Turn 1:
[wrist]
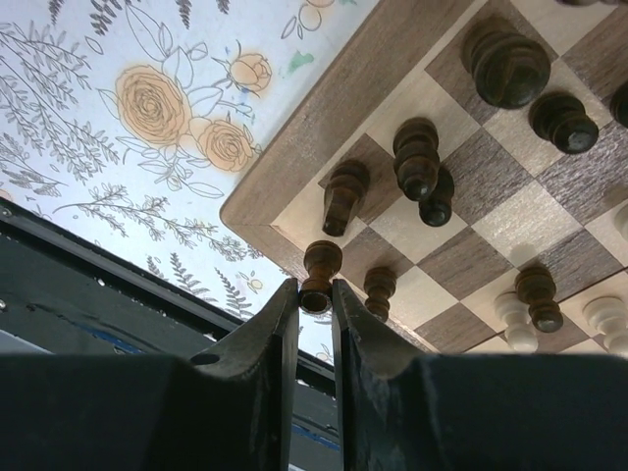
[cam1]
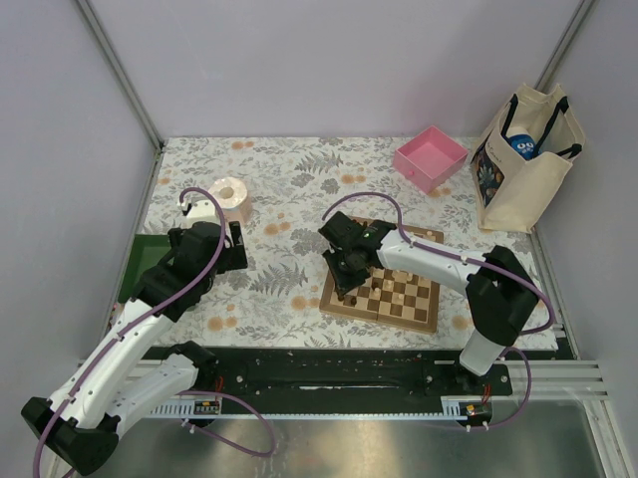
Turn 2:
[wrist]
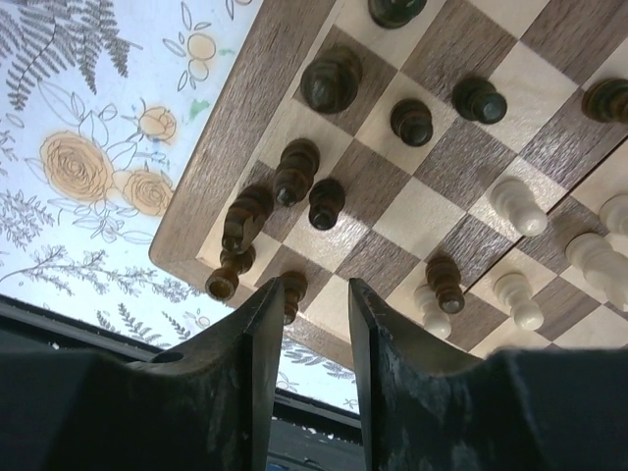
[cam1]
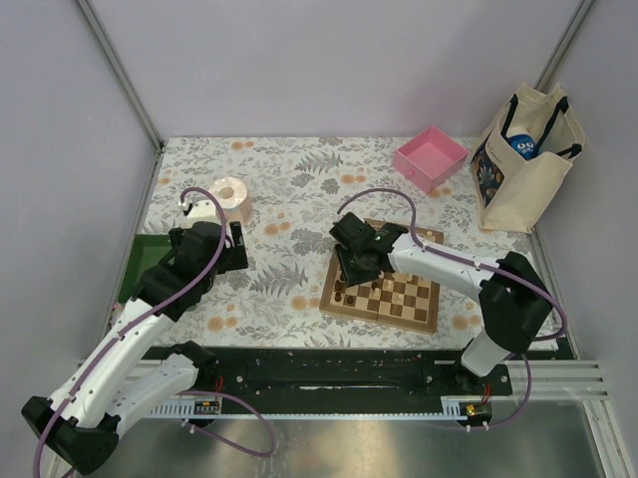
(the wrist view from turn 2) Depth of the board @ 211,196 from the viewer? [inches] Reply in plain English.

The board @ 211,196 is at a depth of 7.0 inches.

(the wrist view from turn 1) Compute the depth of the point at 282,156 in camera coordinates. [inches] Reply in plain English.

The point at 282,156 sits 6.4 inches from the camera.

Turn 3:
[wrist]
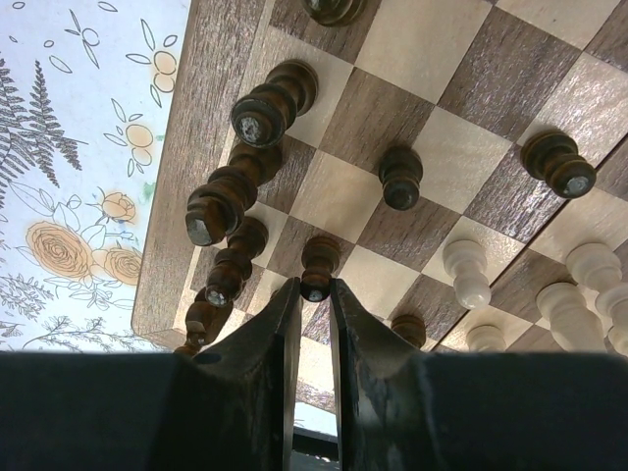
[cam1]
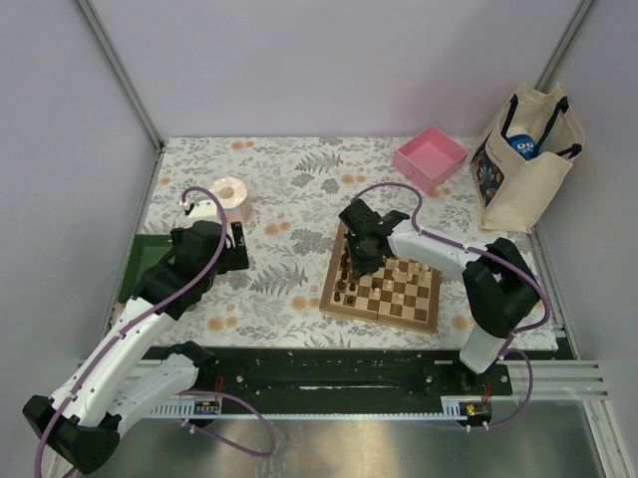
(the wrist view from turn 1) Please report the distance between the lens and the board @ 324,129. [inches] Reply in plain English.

The board @ 324,129 is at a depth of 6.0 inches.

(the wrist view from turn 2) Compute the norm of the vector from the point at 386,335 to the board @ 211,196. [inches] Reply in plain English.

The distance separating the point at 386,335 and the board @ 211,196 is roughly 4.7 inches.

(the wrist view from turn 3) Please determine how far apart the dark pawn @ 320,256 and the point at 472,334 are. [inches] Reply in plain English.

The vector from the dark pawn @ 320,256 to the point at 472,334 has a length of 3.1 inches.

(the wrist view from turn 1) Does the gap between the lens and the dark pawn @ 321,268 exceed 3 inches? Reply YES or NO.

YES

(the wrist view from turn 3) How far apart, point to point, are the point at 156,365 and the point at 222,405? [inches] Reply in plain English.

The point at 222,405 lies at a distance from the point at 156,365 of about 0.6 inches.

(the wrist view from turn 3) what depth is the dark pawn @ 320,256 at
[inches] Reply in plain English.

The dark pawn @ 320,256 is at a depth of 6.2 inches.

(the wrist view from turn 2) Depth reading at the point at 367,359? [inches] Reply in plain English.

Measured from the camera, the point at 367,359 is 3.9 inches away.

